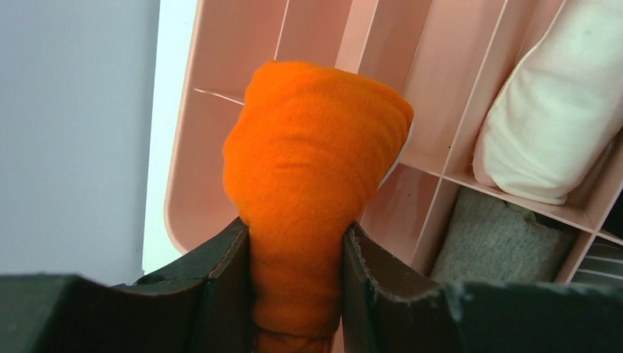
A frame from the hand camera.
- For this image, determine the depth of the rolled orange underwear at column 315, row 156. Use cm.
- around 10.8 centimetres
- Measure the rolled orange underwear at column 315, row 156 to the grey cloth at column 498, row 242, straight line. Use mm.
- around 105 millimetres
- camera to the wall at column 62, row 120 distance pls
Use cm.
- around 35.5 centimetres
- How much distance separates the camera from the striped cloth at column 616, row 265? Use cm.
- around 13.1 centimetres
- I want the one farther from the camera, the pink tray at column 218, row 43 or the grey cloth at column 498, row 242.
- the pink tray
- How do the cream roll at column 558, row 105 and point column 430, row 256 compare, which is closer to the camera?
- the cream roll at column 558, row 105
